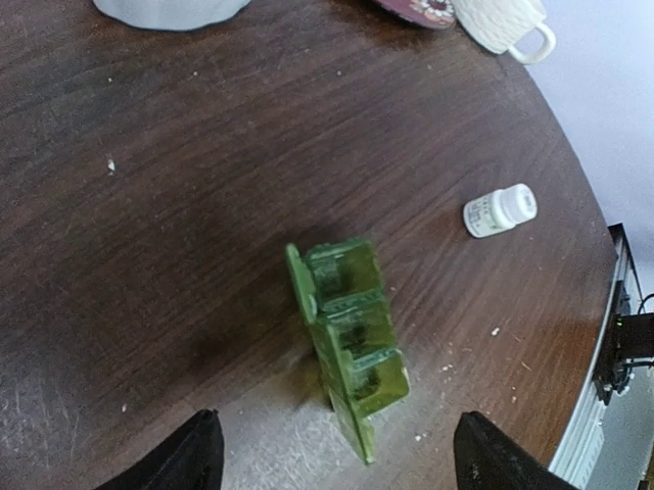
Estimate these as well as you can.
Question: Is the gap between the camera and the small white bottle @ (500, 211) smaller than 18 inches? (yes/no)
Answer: yes

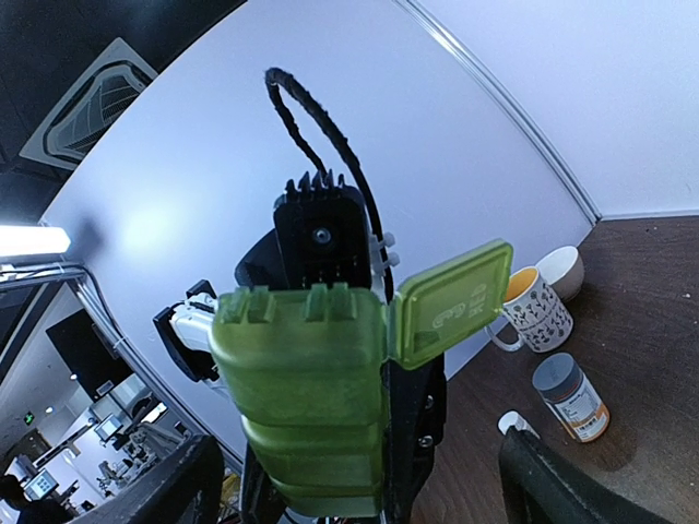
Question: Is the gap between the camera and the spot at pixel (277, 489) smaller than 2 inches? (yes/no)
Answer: no

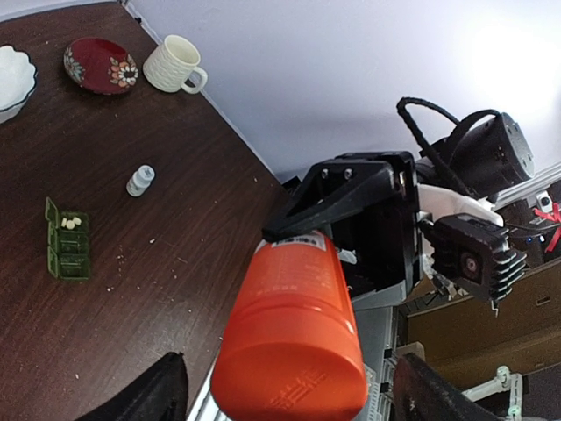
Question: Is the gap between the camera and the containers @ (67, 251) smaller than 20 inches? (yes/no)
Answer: yes

